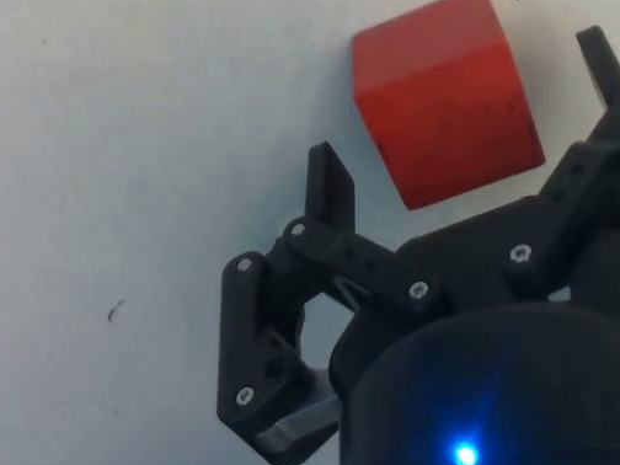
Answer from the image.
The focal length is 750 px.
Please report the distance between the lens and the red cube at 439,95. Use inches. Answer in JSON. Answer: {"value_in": 9.1}
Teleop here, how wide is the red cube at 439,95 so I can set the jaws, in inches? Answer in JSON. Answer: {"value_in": 1.9}
